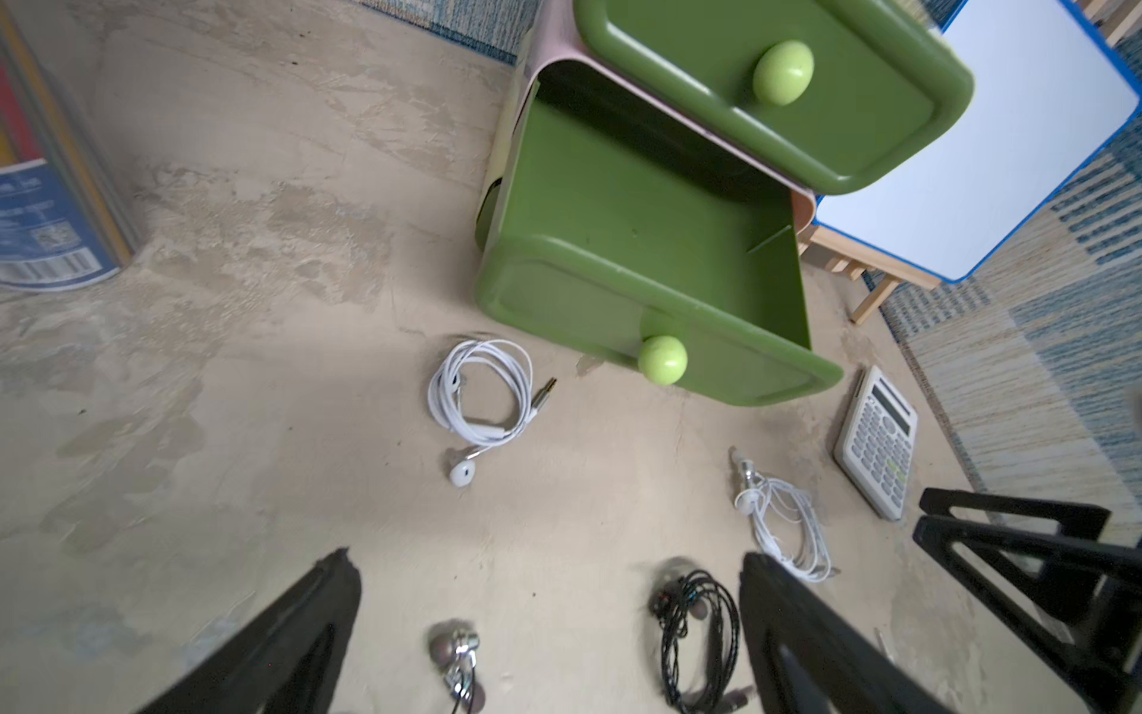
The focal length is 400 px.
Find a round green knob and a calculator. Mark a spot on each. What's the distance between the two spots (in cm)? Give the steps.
Round green knob: pixel (783, 72), depth ≈ 16.9 cm
Calculator: pixel (878, 435), depth ≈ 41.6 cm
Offset in the image plane ≈ 31.1 cm
Depth offset = 41.6 − 16.9 = 24.7 cm
Total distance = √(offset in the image plane² + depth offset²) = √(31.1² + 24.7²) = 39.7 cm
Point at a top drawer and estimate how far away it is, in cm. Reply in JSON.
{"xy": [886, 95], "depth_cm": 17.8}
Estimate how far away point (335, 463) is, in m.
0.208
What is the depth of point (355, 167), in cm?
29.3
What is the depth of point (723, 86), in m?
0.183
